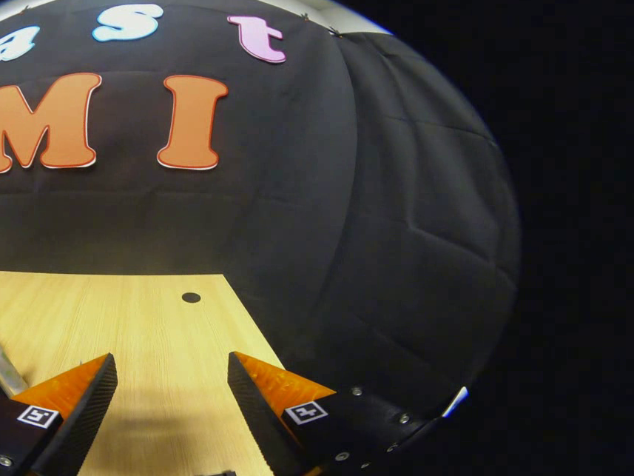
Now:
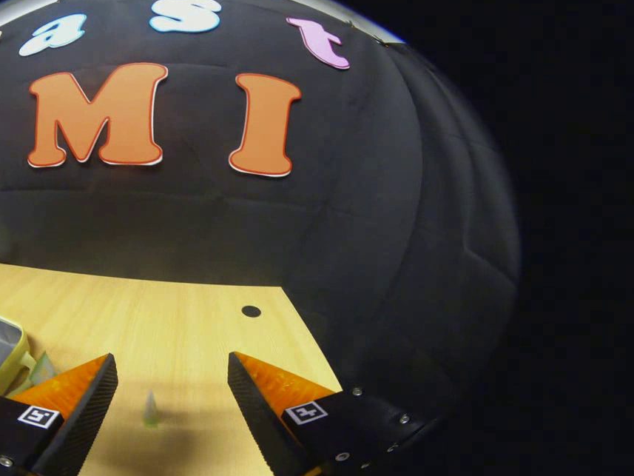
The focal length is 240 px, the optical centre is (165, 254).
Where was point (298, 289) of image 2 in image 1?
[237, 274]
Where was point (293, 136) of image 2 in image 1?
[218, 131]
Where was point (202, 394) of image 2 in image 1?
[144, 373]
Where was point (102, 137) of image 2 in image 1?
[43, 144]
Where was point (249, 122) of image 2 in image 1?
[175, 121]
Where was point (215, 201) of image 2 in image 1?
[147, 197]
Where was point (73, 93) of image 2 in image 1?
[18, 104]
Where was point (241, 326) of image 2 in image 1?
[182, 312]
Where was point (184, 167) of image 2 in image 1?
[118, 166]
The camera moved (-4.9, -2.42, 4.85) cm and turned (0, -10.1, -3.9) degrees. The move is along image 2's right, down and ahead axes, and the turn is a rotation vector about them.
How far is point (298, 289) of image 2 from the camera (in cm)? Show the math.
Same point in image 1: (237, 274)
Lens distortion: too large to triangulate
Depth ≈ 66.0 cm
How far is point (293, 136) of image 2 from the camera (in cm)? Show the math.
Same point in image 1: (218, 131)
Lens distortion: too large to triangulate
Depth ≈ 43.4 cm
